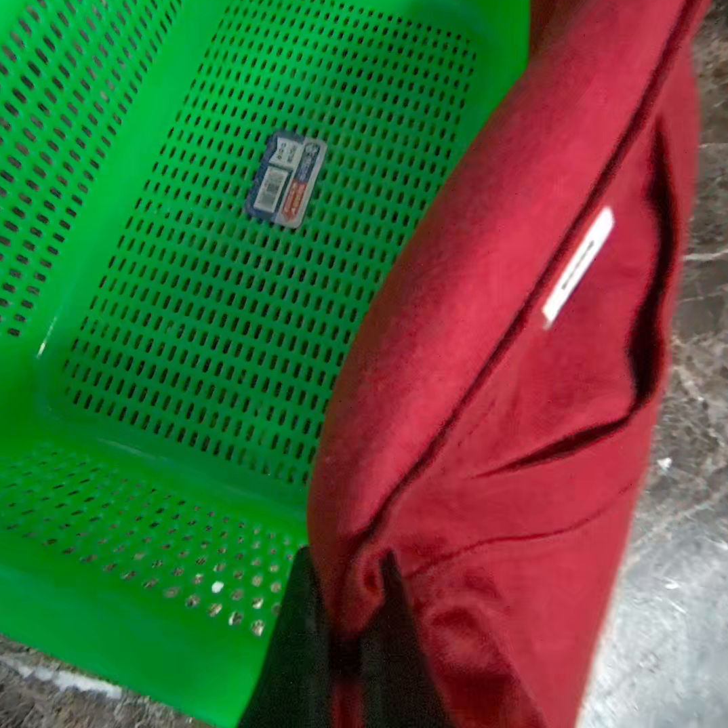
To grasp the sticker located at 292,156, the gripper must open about 0.033 meters.
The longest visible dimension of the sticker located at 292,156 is 0.052 meters.
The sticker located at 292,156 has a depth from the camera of 0.263 meters.
